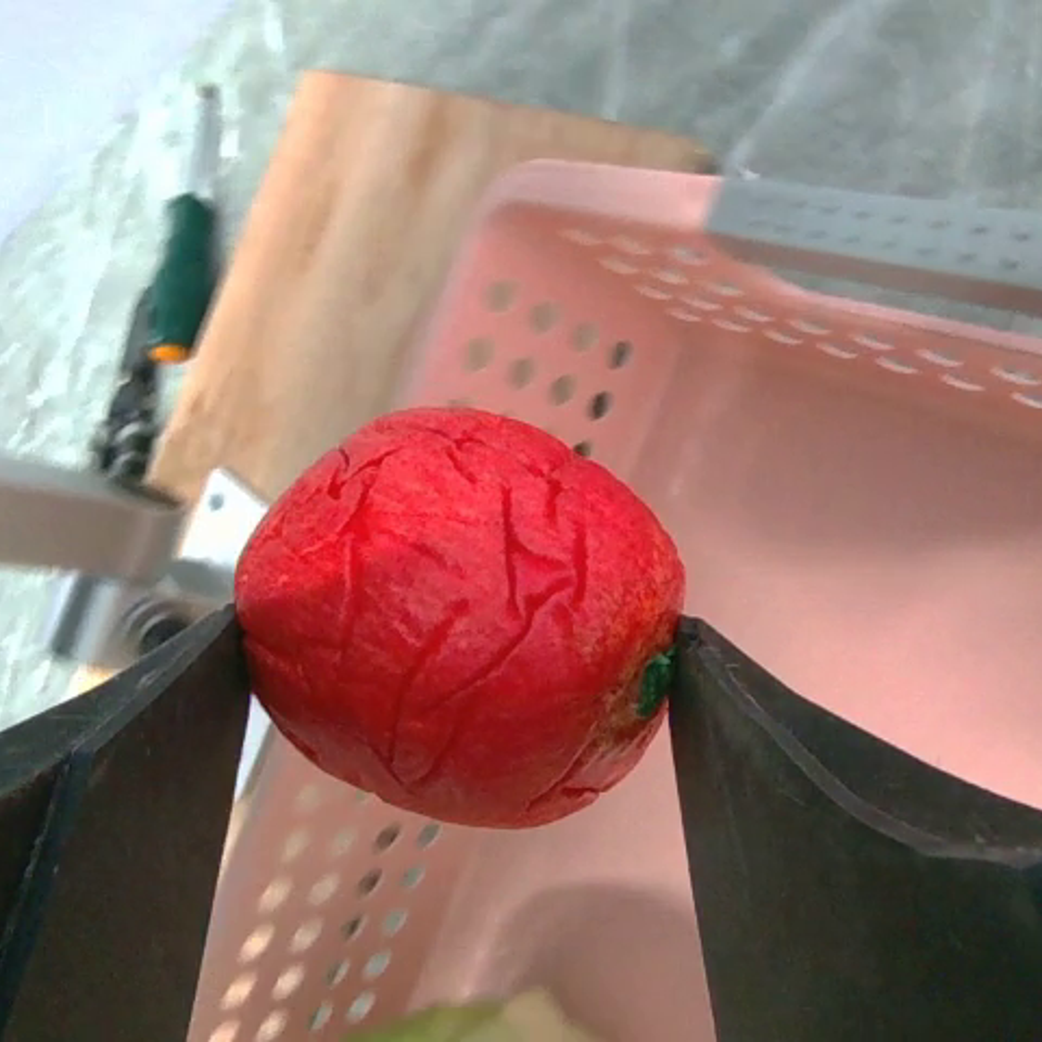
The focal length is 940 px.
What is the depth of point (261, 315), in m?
0.404
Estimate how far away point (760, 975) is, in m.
0.094
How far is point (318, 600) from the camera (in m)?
0.127
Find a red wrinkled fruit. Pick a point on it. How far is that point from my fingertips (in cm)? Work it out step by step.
Where the fingertips would meet: pixel (458, 635), depth ≈ 14.9 cm
Red wrinkled fruit: pixel (459, 617), depth ≈ 12.1 cm
Ahead = object depth − fingertip depth = 12.1 − 14.9 = -2.8 cm
Right of the fingertips ≈ 0.1 cm
Down from the fingertips ≈ -0.6 cm
Total distance = √(ahead² + right² + down²) = √((-2.8)² + 0.1² + (-0.6)²) = 2.9 cm
